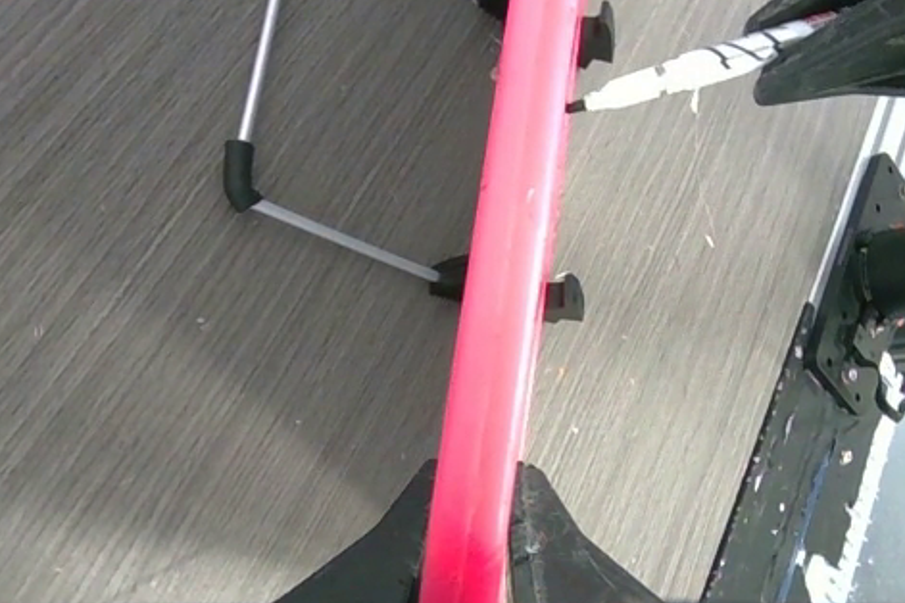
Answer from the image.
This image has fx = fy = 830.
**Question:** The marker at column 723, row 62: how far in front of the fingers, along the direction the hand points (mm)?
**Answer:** Roughly 129 millimeters ahead of the tips.

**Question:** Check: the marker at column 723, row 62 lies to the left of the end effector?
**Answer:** no

